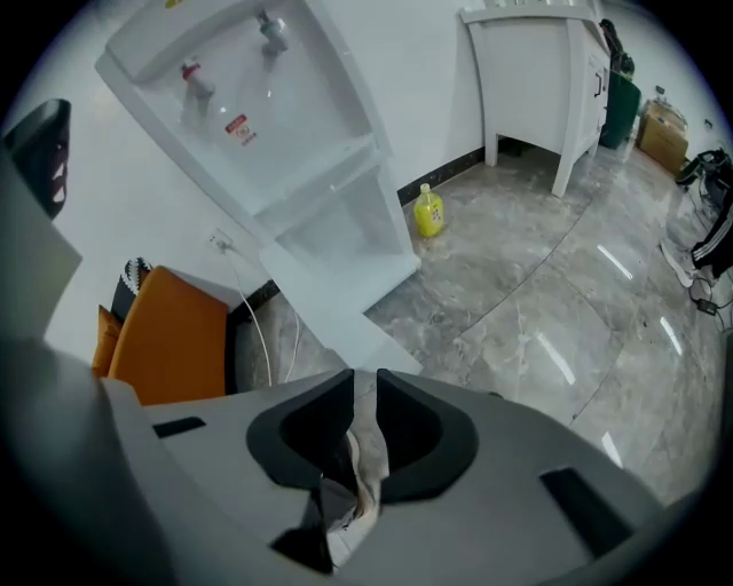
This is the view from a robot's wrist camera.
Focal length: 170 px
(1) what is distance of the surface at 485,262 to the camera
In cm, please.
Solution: Somewhere near 52.0 centimeters.
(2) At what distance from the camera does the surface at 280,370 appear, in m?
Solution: Looks like 0.616 meters.
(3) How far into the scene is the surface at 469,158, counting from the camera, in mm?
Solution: I'd say 729 millimeters.
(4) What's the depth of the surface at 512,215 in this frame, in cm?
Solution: The surface at 512,215 sits about 55.4 centimeters away.
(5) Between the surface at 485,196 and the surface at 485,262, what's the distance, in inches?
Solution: Around 15.3 inches, point to point.
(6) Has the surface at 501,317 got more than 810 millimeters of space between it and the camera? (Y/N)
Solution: N
